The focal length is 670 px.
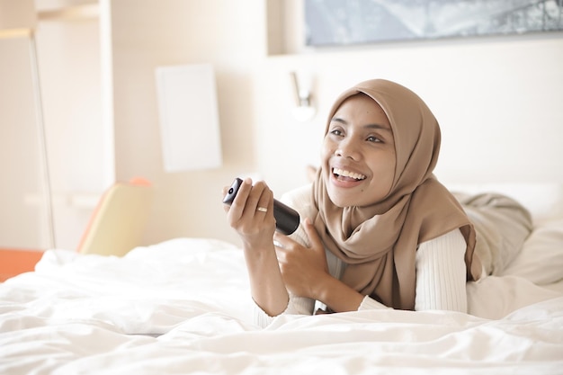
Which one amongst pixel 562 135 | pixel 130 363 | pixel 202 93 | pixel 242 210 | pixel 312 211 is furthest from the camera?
pixel 202 93

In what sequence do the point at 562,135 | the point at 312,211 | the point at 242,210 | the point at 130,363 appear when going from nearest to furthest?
1. the point at 130,363
2. the point at 242,210
3. the point at 312,211
4. the point at 562,135

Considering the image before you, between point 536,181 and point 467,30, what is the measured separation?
0.77 m

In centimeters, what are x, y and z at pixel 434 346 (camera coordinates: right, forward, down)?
(28, 121, 29)

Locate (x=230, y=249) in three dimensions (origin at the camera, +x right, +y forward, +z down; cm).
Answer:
(-19, 253, 24)

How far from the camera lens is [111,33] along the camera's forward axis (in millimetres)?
3674

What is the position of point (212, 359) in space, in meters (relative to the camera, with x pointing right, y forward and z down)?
(-0.12, 1.13, 0.29)

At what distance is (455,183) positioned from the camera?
296 cm

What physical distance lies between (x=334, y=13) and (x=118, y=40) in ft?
4.00

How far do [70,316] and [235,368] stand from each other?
573mm

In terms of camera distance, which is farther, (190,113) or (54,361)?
(190,113)

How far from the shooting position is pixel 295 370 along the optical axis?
43.0 inches

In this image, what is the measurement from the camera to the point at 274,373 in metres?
1.08

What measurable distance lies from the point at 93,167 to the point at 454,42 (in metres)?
2.30

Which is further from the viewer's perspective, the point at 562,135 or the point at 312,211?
the point at 562,135

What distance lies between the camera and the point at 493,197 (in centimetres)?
248

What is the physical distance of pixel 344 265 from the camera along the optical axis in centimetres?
181

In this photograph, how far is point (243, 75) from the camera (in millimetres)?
3598

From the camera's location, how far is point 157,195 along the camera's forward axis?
3.83 meters

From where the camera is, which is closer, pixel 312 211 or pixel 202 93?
pixel 312 211

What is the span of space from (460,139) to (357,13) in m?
0.83

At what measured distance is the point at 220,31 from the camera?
3.66m

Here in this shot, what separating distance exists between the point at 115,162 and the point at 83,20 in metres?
0.95
